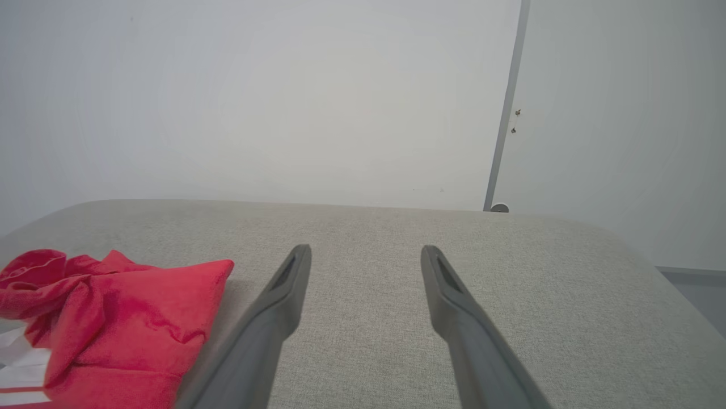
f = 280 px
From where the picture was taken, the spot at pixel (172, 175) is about 0.745 m away.
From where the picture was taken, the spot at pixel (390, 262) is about 0.330 m away.
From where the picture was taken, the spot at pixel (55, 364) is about 0.180 m away.
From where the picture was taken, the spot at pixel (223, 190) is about 0.746 m away.
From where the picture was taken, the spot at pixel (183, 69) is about 0.600 m away.
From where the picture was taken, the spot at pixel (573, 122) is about 0.591 m away.
